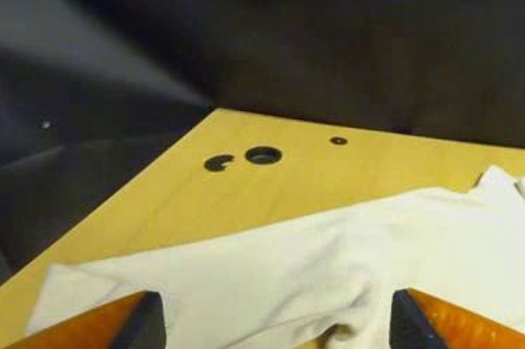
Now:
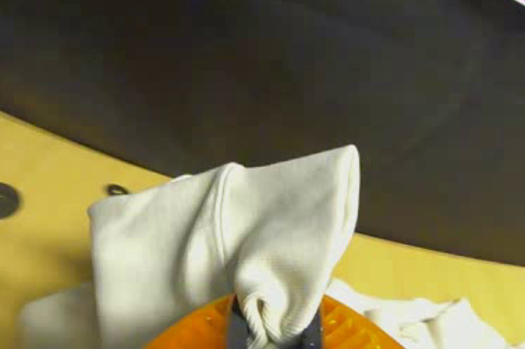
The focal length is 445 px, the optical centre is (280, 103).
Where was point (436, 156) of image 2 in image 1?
out of view
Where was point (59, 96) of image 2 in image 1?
[294, 85]
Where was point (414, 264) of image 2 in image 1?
out of view
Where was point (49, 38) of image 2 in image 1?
[285, 48]
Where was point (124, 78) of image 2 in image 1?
[337, 63]
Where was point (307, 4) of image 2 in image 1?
out of view
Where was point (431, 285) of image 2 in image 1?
out of view
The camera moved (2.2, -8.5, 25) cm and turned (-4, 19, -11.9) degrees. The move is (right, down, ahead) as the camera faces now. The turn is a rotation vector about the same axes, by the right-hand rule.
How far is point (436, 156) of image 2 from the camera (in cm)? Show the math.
Same point in image 1: out of view, so can't triangulate
Depth ≈ 35.8 cm
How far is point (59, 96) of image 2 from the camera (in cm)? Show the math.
Same point in image 1: (294, 85)
Lens distortion: too large to triangulate
Depth ≈ 37.6 cm
